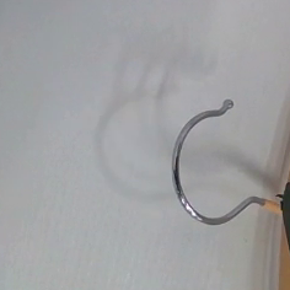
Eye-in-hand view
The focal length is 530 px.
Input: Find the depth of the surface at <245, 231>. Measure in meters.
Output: about 0.260 meters
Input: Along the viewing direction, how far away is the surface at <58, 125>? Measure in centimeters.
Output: about 21.9 centimeters
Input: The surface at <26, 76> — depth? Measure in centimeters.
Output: about 21.4 centimeters
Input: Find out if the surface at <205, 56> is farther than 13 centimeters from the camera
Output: yes
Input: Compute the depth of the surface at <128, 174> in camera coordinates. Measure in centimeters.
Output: about 23.2 centimeters
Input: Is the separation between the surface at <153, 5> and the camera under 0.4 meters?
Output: yes
